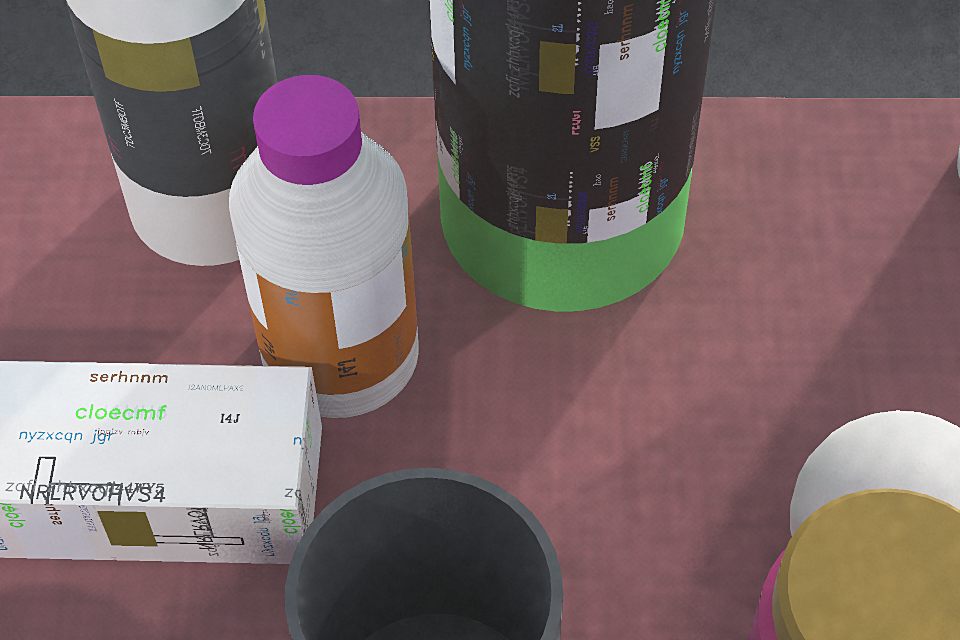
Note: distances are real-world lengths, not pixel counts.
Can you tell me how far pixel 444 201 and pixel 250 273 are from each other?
9.6cm

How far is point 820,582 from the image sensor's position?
41.6 cm

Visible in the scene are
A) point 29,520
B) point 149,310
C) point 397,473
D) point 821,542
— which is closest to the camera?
point 821,542

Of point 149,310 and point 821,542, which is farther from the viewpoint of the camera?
point 149,310

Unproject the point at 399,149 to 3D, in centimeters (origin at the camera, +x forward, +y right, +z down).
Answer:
(65.3, -3.0, -6.3)

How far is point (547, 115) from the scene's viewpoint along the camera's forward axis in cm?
52.6

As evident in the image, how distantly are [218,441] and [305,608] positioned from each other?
0.279 ft

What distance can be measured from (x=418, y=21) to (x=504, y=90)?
3.738 ft

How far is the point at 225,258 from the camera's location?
2.044 ft

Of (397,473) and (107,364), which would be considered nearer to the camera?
(397,473)

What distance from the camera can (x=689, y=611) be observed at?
55.0cm

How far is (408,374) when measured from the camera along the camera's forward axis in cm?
59.5

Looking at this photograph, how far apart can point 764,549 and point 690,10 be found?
0.173 meters

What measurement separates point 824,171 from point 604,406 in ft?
0.425

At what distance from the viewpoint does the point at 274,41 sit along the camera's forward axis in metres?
1.631

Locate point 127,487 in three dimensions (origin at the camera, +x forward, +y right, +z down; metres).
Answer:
(0.532, -0.106, 0.050)

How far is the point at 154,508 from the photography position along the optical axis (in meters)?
0.530

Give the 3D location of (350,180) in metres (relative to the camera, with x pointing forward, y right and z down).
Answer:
(0.511, -0.037, -0.040)

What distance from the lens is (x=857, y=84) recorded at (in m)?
1.593

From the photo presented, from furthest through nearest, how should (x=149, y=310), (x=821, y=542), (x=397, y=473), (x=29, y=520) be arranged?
1. (x=149, y=310)
2. (x=29, y=520)
3. (x=397, y=473)
4. (x=821, y=542)

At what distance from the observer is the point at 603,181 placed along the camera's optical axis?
1.815ft

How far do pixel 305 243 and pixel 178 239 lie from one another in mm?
113
